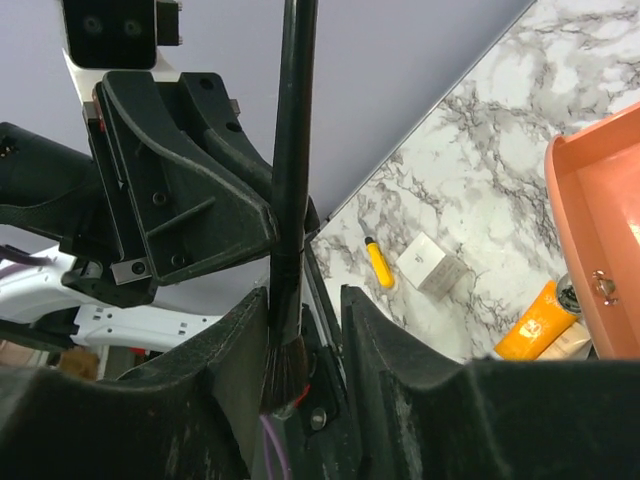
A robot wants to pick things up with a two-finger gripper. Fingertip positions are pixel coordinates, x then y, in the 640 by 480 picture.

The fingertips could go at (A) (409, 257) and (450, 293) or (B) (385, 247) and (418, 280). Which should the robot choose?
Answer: A

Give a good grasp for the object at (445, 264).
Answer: [[413, 291], [454, 244]]

